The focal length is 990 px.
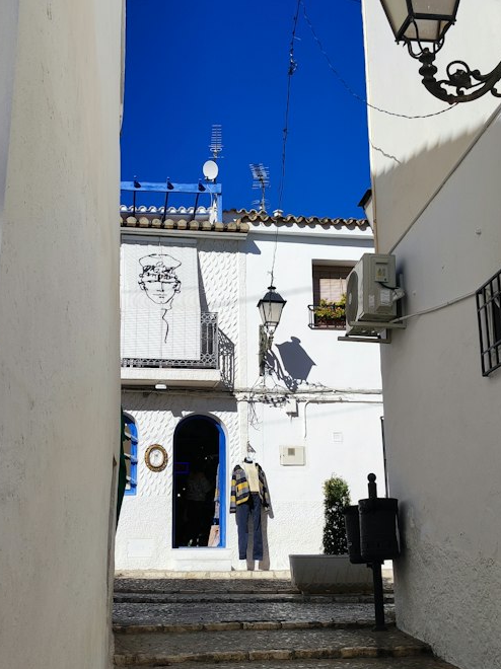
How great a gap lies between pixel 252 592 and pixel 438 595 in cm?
492

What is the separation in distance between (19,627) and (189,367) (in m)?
15.2

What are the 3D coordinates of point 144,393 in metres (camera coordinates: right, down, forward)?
(-1.85, 1.03, 17.39)

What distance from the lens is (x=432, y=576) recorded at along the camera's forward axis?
6.47 meters

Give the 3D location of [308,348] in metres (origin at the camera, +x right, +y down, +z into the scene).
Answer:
(1.06, 0.24, 17.89)

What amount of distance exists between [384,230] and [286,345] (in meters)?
9.91

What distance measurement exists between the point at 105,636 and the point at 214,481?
42.7 feet

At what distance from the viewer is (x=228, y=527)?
56.2 feet

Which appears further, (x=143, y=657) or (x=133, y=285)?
(x=133, y=285)

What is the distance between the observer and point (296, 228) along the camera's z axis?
60.8ft

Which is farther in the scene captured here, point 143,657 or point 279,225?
point 279,225

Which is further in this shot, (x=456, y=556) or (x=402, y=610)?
(x=402, y=610)

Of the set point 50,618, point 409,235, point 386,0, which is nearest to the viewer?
point 50,618

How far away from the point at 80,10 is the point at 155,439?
14311 mm

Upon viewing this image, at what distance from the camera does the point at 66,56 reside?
2838 millimetres

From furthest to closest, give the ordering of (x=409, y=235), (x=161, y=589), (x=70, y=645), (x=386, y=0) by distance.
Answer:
1. (x=161, y=589)
2. (x=409, y=235)
3. (x=386, y=0)
4. (x=70, y=645)

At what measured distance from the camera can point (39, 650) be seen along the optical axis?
89.6 inches

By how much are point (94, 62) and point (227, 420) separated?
548 inches

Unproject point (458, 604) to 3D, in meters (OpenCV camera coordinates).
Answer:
(1.24, 1.61, 5.96)

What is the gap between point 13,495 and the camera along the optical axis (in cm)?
195

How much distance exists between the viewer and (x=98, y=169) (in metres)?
4.36

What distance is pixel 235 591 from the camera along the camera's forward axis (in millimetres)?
11175

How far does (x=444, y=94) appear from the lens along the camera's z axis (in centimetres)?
431
